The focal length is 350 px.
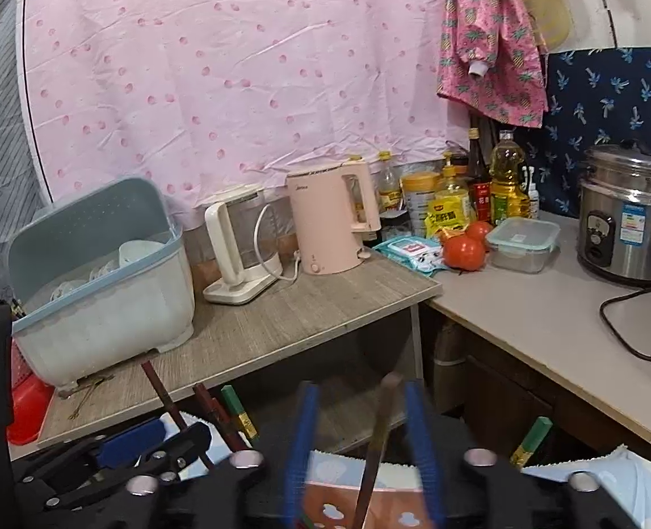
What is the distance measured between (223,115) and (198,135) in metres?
0.074

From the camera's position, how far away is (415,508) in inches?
7.45

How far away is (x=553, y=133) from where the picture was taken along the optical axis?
33.14 inches

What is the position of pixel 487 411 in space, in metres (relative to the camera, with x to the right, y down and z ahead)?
(0.398, 0.357, 0.748)

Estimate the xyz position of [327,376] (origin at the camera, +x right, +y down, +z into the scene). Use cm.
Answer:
(0.4, 31.8, 97.6)

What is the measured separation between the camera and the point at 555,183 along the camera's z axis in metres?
0.925

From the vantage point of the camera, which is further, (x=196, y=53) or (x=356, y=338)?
(x=356, y=338)

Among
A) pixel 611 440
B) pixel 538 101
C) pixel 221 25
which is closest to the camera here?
pixel 611 440

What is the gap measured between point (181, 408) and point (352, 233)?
0.490m

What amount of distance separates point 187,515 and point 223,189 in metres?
0.800

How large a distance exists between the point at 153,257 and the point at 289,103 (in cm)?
50.6

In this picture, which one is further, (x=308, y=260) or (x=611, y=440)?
(x=308, y=260)

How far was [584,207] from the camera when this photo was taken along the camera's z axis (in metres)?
0.564

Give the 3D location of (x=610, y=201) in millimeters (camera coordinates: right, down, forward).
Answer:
(515, -135, 484)

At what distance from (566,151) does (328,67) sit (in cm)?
71.4

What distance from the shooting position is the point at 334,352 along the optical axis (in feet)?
3.487

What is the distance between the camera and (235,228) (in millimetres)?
712

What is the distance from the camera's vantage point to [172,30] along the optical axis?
2.053ft

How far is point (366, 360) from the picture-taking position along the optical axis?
99.2 cm

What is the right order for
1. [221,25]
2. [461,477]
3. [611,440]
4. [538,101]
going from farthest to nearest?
[538,101]
[221,25]
[611,440]
[461,477]

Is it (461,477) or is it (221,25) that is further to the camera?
(221,25)

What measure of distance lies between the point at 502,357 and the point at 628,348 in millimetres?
313

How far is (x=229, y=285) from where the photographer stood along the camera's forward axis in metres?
0.714
